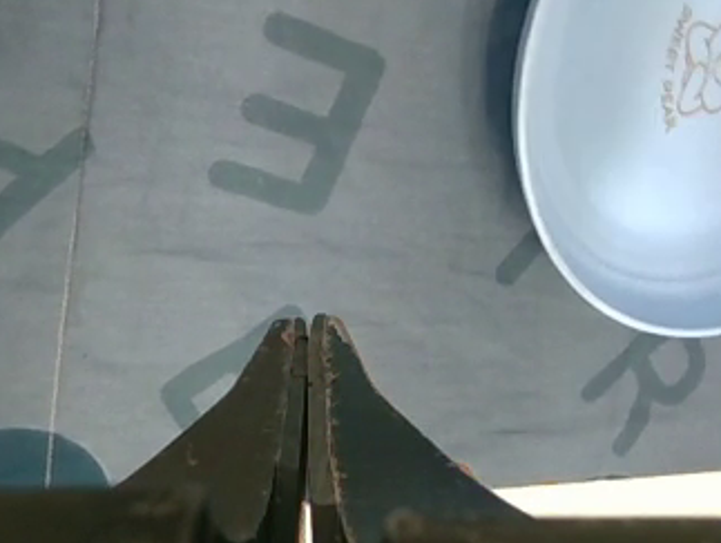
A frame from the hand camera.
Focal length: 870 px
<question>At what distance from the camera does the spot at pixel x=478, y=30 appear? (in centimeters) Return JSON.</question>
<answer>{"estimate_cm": 28.4}</answer>
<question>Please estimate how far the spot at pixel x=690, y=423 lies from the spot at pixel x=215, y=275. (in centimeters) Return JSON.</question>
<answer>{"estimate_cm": 23.2}</answer>
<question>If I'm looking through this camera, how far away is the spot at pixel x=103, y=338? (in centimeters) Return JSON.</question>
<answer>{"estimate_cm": 27.6}</answer>
